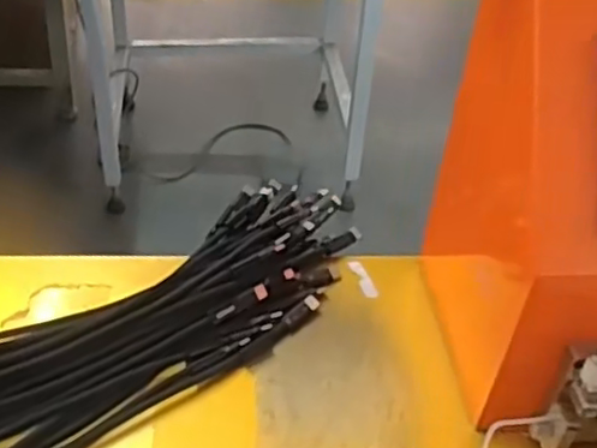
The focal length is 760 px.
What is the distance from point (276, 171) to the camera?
1708 millimetres

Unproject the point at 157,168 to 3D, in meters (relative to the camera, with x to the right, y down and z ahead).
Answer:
(-0.308, -0.121, 1.619)

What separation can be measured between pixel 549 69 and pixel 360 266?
190 millimetres

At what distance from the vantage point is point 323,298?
1.444 ft

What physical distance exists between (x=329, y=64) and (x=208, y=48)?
29.6cm

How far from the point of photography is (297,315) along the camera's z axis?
0.425 m

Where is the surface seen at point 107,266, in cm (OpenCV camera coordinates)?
(-11.6, 2.5, 45.2)

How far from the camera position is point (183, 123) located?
184.5 cm

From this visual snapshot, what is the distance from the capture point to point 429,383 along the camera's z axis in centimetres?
40.5

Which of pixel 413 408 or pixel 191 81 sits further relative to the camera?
pixel 191 81

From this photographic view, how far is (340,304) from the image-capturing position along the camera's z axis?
0.439m

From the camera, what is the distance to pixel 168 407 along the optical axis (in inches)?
15.03

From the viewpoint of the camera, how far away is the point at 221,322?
40.8 centimetres

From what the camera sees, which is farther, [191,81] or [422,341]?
[191,81]

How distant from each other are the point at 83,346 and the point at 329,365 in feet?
0.421

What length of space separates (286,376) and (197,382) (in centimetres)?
4.6

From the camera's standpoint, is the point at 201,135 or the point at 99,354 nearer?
the point at 99,354

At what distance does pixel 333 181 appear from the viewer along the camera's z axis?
1.647 meters

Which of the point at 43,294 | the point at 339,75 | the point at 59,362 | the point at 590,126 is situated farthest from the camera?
the point at 339,75

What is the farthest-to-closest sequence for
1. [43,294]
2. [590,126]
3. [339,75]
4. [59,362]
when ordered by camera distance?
[339,75] → [43,294] → [59,362] → [590,126]

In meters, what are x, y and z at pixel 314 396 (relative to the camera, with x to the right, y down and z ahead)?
(0.007, 0.087, 0.396)

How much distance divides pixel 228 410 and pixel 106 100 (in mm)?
1081

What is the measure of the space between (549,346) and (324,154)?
132.3 centimetres
